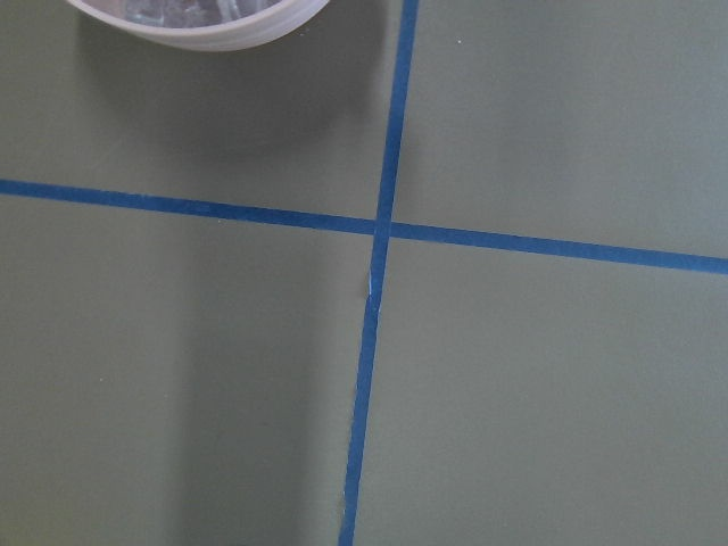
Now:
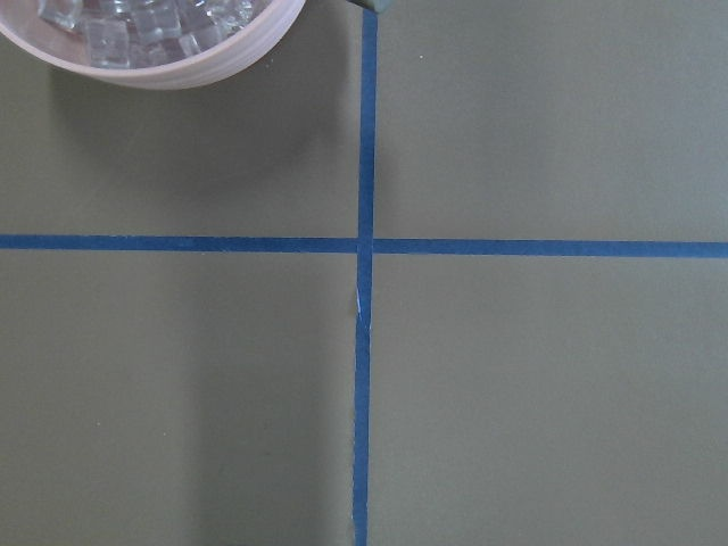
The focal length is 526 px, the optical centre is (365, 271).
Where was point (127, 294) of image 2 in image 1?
[140, 253]
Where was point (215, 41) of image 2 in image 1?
[255, 5]
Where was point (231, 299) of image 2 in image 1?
[243, 269]
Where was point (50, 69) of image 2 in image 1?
[79, 17]
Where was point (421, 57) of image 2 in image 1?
[458, 42]
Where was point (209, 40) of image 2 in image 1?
[249, 3]
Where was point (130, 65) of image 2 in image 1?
[164, 21]
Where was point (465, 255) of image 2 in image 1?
[481, 248]
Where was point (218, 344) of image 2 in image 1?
[227, 311]
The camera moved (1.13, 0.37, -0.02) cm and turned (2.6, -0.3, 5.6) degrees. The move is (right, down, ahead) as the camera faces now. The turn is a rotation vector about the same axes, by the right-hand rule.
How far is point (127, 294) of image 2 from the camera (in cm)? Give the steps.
In image 1: (140, 253)
Lens distortion: small
Corrected for the turn = (140, 253) rotated by (-2.6, 0.3, -5.6) degrees = (144, 299)
Disparity in x = 144 − 127 = 17 px
Pixels from centre = 144 − 365 = -221 px
Depth = (focal length × move right − pixels from centre × move ahead) ÷ disparity = (526 × 1.13 − (-221) × (-0.02)) ÷ 17 = (594.38 − 4.42) ÷ 17 = 589.96 ÷ 17 = 34.7 cm
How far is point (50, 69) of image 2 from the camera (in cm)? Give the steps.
In image 1: (79, 17)
Lens distortion: small
Corrected for the turn = (79, 17) rotated by (-2.6, 0.3, -5.6) degrees = (66, 75)
Disparity in x = 66 − 50 = 16 px
Pixels from centre = 66 − 365 = -299 px
Depth = (focal length × move right − pixels from centre × move ahead) ÷ disparity = (526 × 1.13 − (-299) × (-0.02)) ÷ 16 = (594.38 − 5.98) ÷ 16 = 588.4 ÷ 16 = 36.8 cm
